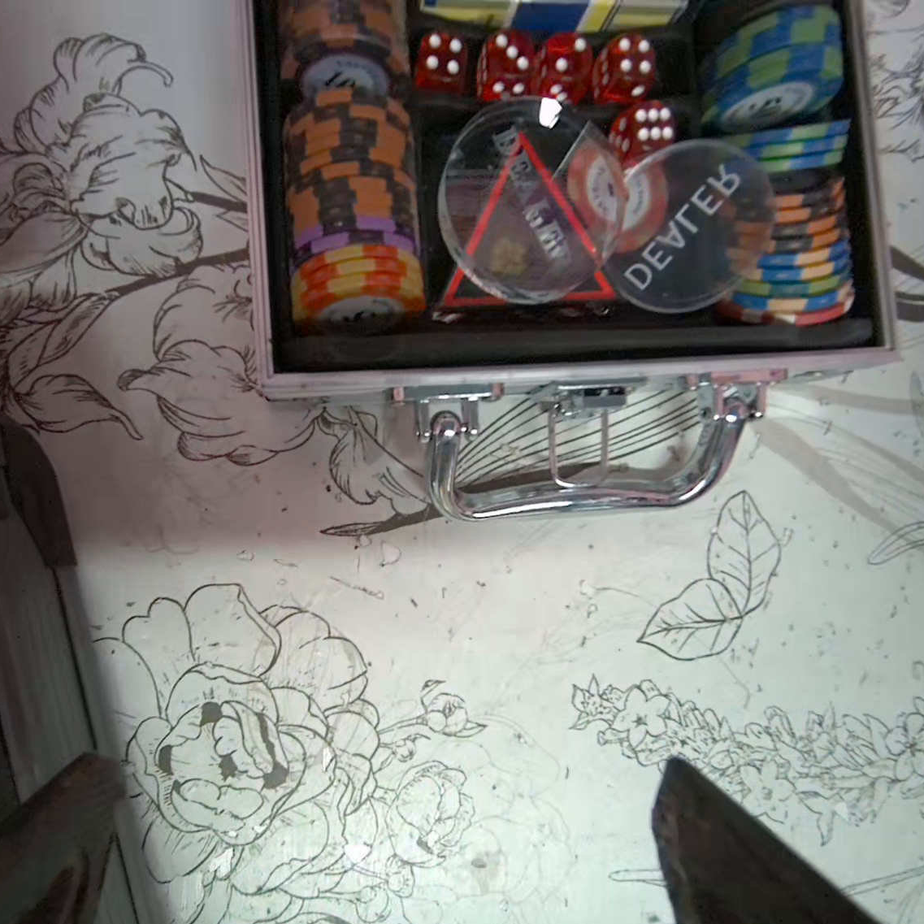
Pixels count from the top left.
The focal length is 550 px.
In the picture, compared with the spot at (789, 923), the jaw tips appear higher.
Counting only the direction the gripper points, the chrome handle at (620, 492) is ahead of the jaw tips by 4.1 in.
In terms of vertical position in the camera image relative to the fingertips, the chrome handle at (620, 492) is further up.
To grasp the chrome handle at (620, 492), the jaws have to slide right.
